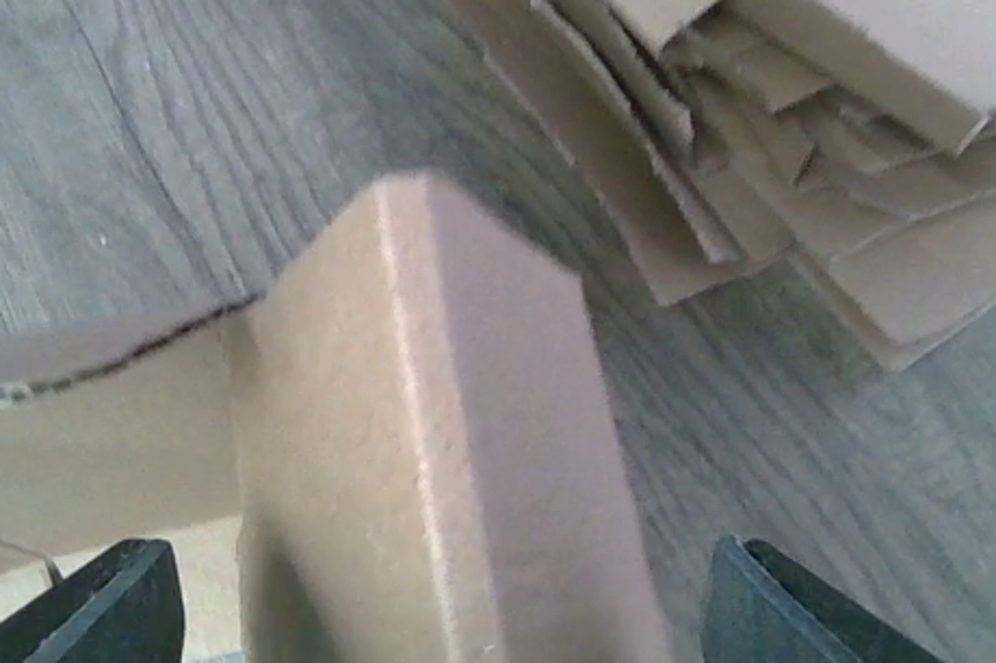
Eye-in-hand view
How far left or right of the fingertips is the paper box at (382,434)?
Left 6 mm
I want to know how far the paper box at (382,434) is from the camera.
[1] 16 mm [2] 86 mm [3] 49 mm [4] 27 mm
[2]
